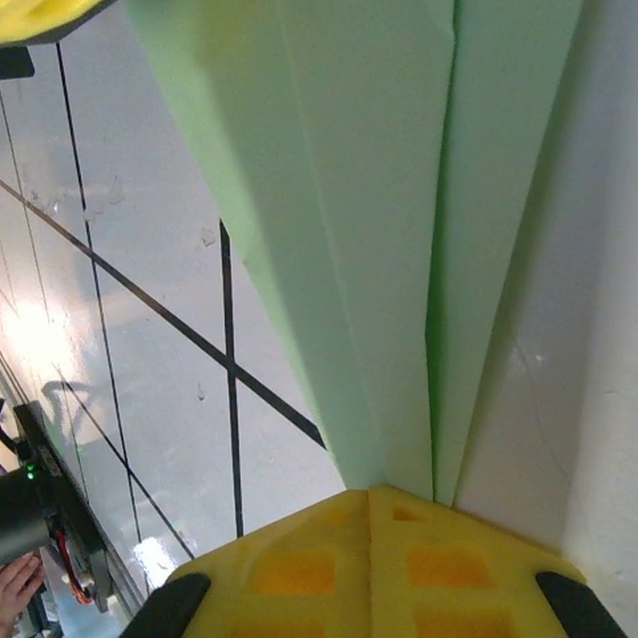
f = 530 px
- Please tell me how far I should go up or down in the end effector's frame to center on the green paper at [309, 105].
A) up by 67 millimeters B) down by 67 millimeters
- A
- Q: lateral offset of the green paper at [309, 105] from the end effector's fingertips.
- left by 9 millimeters
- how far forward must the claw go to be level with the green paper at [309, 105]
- 16 millimeters
